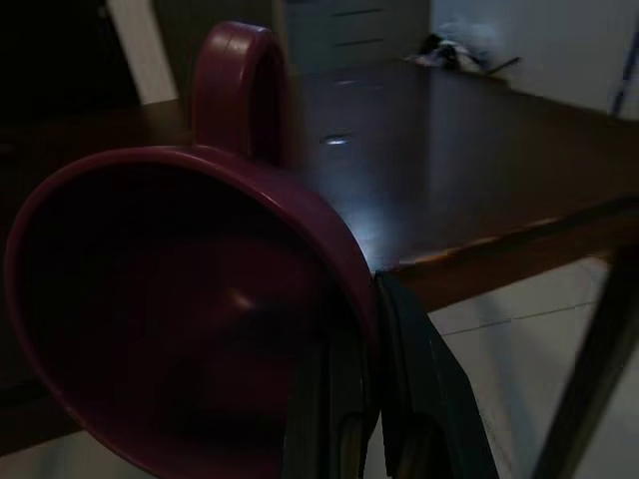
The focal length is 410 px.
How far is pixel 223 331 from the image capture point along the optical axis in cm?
14.4

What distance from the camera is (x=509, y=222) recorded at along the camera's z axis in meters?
0.26

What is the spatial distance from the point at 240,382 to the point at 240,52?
0.331 feet

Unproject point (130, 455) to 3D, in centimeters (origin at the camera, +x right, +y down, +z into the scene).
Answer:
(-4.9, 5.7, 10.5)

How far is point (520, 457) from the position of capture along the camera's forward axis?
75.4cm

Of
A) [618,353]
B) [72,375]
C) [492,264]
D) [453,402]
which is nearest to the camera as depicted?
[453,402]

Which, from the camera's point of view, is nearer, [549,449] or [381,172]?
[381,172]

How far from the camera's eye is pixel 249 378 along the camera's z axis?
0.447 feet

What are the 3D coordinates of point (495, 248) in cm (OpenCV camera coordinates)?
(11.0, 0.9, 25.4)

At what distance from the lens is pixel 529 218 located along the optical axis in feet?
0.87

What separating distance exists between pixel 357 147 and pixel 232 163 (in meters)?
0.34

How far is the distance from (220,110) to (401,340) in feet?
0.21

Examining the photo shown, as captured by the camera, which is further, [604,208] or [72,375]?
[604,208]

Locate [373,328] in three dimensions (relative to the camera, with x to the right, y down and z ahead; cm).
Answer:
(1.1, 1.9, 8.1)

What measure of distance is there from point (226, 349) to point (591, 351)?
49.9cm

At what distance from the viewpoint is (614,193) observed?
0.28m

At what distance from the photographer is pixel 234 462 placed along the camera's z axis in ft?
0.37

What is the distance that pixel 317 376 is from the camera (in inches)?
2.83

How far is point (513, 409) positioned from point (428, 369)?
3.019 feet

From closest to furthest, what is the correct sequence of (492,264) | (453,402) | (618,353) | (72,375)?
(453,402)
(72,375)
(492,264)
(618,353)

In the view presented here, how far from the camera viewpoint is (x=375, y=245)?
0.836ft

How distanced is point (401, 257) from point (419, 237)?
2.7cm

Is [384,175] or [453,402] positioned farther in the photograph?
[384,175]
